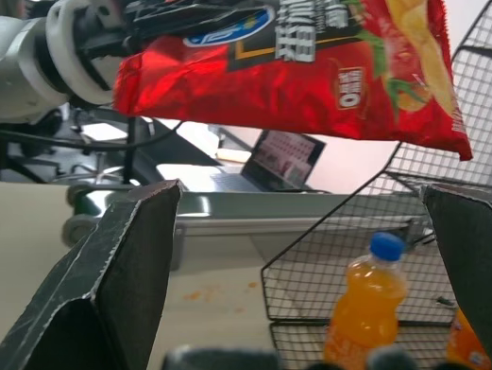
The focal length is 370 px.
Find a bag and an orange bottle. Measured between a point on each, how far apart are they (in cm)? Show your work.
Bag: at (344, 57), depth ≈ 21.7 cm
Orange bottle: at (349, 336), depth ≈ 32.3 cm
Gap in the image plane ≈ 21.7 cm
Depth gap = 32.3 - 21.7 = 10.6 cm
Straight-line distance = √(gap in the image plane² + depth gap²) = √(21.7² + 10.6²) = 24.2 cm
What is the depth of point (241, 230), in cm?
50.4
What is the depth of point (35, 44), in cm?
25.0
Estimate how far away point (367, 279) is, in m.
0.321
